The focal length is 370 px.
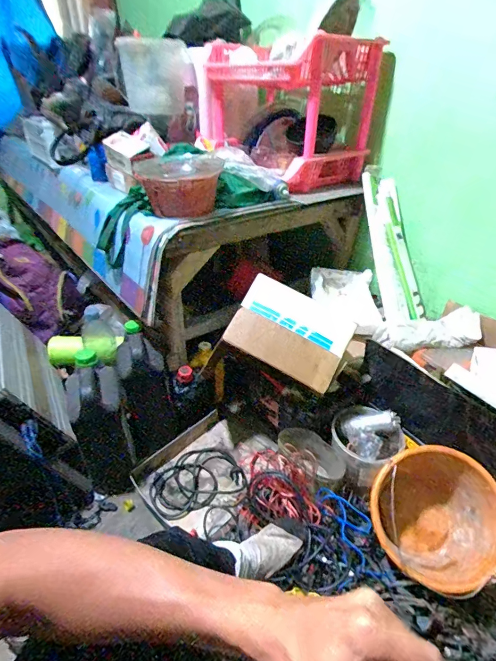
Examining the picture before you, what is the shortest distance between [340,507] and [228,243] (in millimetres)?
682

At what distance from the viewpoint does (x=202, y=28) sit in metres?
1.128

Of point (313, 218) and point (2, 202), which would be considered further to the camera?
point (2, 202)

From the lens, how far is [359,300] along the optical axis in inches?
44.64

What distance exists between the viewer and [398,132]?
104.2cm

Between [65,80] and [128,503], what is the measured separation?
1.766 metres

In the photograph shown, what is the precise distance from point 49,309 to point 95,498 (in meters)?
0.679

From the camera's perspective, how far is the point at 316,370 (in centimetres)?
83.7

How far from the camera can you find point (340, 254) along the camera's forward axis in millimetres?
1232

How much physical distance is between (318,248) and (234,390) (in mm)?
512

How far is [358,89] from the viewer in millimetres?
1068

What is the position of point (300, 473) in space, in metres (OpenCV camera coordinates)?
(0.121, 0.329, 0.846)

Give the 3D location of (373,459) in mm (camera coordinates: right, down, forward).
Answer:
(284, 294, 833)

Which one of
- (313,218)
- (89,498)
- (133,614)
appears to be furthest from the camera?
(313,218)

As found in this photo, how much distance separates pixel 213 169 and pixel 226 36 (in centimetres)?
63.0

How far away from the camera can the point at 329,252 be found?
1.182 meters

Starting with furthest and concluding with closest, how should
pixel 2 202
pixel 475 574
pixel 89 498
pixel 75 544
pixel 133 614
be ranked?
pixel 2 202
pixel 89 498
pixel 475 574
pixel 75 544
pixel 133 614

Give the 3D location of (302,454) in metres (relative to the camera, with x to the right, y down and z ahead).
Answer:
(0.130, 0.294, 0.871)

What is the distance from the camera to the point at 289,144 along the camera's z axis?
3.547ft

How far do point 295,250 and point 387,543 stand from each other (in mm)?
779

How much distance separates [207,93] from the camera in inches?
44.56

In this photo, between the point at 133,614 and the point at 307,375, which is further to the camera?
the point at 307,375
